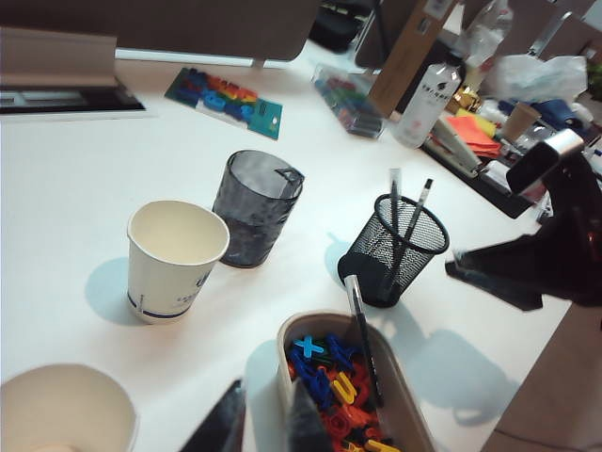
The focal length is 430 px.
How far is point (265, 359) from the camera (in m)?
0.374
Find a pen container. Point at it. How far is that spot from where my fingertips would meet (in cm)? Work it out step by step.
Where the fingertips would meet: at (267, 398), depth ≈ 9.5 cm
Pen container: at (392, 249), depth ≈ 44.1 cm
Forward = object depth - fingertip depth = 44.1 - 9.5 = 34.6 cm
Right of the fingertips ≈ 9.6 cm
Down from the fingertips ≈ -1.5 cm
Straight-line distance = sqrt(forward^2 + right^2 + down^2) = sqrt(34.6^2 + 9.6^2 + (-1.5)^2) = 35.9 cm
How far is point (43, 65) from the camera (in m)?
0.548
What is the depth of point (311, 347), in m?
0.362
